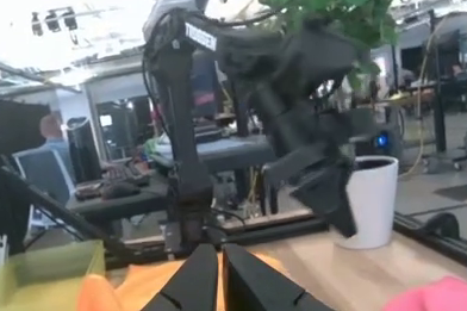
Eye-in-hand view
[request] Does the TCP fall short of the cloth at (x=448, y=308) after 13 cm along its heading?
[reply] yes
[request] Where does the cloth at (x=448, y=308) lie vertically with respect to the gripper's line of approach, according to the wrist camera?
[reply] down 21 cm
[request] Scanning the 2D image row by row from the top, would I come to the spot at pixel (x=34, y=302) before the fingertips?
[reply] no
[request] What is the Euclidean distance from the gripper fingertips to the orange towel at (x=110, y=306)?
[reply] 44 cm
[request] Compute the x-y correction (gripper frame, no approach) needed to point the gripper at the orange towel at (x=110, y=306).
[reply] left 11 cm and down 27 cm
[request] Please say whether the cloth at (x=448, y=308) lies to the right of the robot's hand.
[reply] yes
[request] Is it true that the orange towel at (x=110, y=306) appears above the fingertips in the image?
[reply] no
